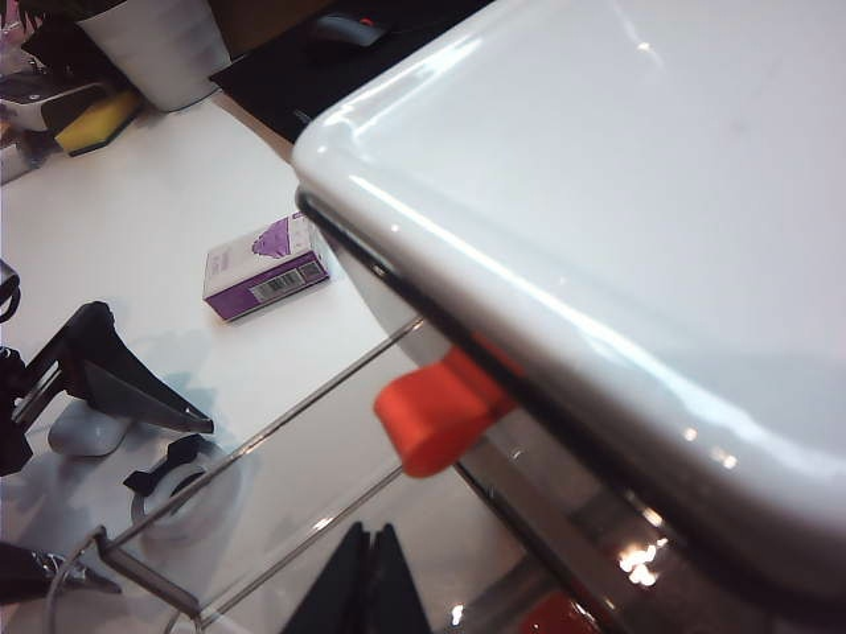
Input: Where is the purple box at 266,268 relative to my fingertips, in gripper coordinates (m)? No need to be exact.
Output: 0.10 meters left, then 0.09 meters down, then 0.26 meters forward
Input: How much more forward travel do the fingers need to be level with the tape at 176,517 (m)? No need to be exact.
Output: 0.13 meters
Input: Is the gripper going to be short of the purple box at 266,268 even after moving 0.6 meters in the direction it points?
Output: nope
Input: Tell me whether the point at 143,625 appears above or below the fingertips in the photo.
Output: below
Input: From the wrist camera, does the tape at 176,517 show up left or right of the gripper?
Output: left
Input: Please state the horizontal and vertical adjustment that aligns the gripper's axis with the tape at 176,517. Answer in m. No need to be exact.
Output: 0.11 meters left, then 0.15 meters down
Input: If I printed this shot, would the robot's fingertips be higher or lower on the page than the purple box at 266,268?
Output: lower
